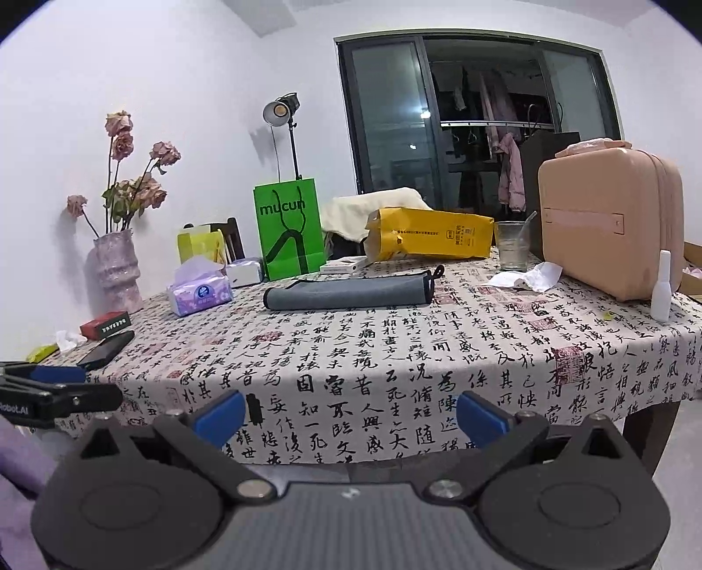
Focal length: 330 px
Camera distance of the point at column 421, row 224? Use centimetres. roughly 74.3 centimetres
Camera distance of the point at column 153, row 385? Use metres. roughly 0.360 metres
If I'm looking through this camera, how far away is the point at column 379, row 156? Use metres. roughly 2.237 metres
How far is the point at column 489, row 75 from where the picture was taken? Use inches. roughly 104.1 inches
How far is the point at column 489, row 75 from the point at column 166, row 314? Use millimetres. roughly 3834 millimetres
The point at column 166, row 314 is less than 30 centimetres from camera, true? no
